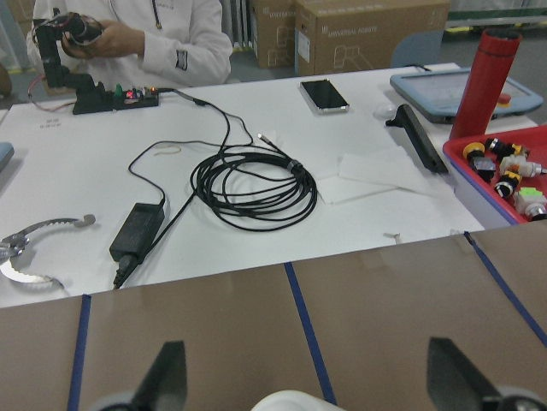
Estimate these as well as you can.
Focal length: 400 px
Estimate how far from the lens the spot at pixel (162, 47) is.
It's roughly 111.0 centimetres from the lens.
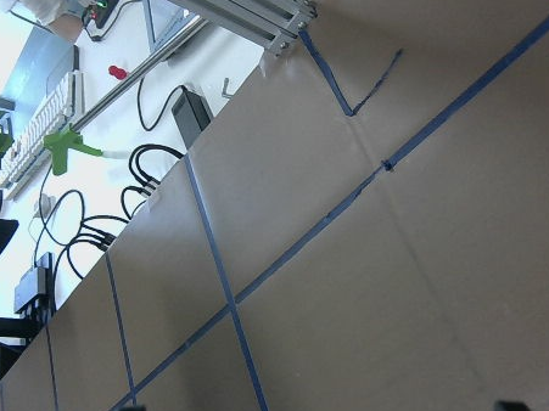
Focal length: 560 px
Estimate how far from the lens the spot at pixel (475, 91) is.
It's roughly 46.9 centimetres from the lens.
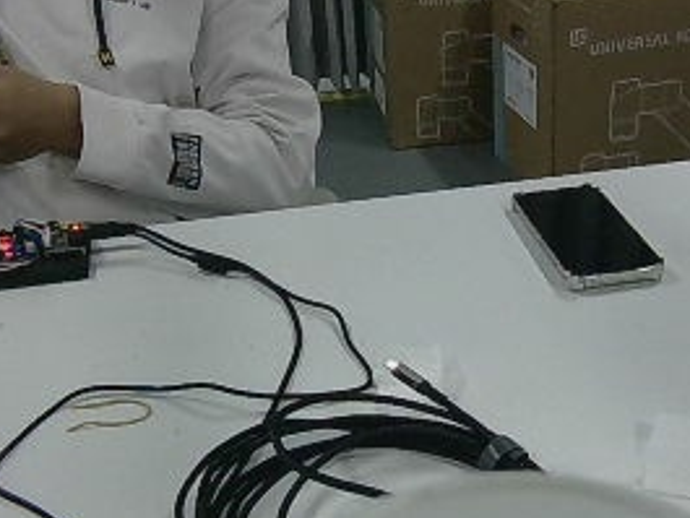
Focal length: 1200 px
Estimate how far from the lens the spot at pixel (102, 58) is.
It's roughly 124.8 centimetres from the lens.
